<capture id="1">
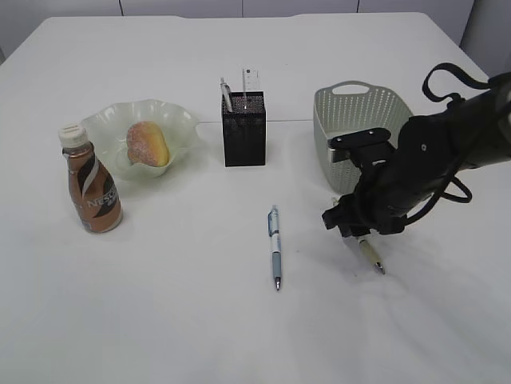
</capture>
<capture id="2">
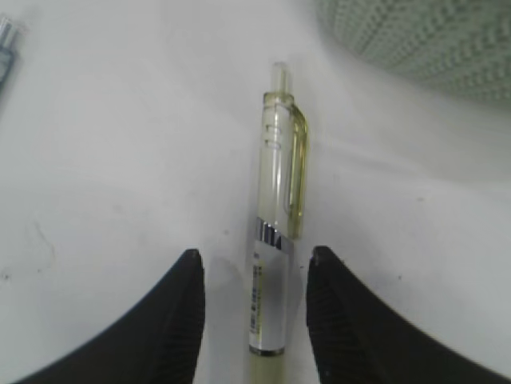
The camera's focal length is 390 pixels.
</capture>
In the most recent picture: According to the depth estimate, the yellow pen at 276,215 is 0.128 m from the camera.
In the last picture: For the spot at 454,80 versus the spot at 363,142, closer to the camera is the spot at 454,80.
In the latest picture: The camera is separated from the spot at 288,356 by 0.134 m.
